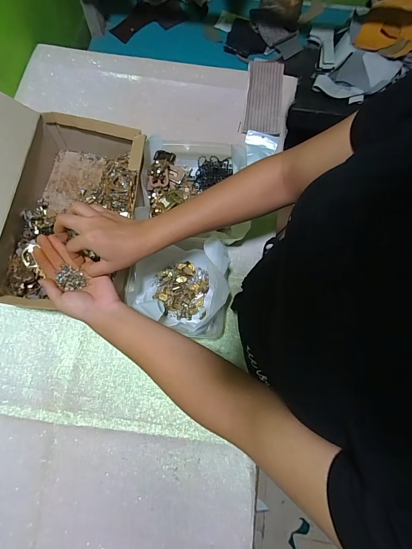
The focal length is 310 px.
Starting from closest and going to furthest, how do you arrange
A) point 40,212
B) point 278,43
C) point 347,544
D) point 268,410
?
point 347,544, point 268,410, point 40,212, point 278,43

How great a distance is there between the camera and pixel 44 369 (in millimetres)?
538

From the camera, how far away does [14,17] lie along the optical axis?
60.6 centimetres

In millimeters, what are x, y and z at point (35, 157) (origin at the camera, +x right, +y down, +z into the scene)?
(-323, -224, 559)

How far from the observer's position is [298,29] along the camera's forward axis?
88.9 centimetres

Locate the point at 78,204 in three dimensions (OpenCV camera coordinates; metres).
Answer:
(-0.170, -0.095, 0.400)

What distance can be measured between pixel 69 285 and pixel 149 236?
5.36 inches

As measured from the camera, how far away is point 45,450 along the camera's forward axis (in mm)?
517

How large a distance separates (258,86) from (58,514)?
0.880 metres

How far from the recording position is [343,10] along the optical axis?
963 millimetres

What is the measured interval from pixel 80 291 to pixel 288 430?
0.304 metres

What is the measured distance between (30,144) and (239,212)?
402mm

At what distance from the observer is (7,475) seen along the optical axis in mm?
510

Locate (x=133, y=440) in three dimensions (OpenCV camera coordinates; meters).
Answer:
(-0.119, 0.266, 0.525)

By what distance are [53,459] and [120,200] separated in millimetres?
450

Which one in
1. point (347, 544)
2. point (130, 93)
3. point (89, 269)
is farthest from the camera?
point (130, 93)

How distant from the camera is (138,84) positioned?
2.161 feet

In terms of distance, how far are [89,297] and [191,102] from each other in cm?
50.2

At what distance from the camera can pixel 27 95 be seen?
0.651 meters

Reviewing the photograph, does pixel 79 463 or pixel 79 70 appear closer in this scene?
pixel 79 463

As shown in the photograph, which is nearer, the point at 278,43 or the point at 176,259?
the point at 176,259

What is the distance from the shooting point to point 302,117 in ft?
2.821

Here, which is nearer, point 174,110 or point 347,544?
point 347,544
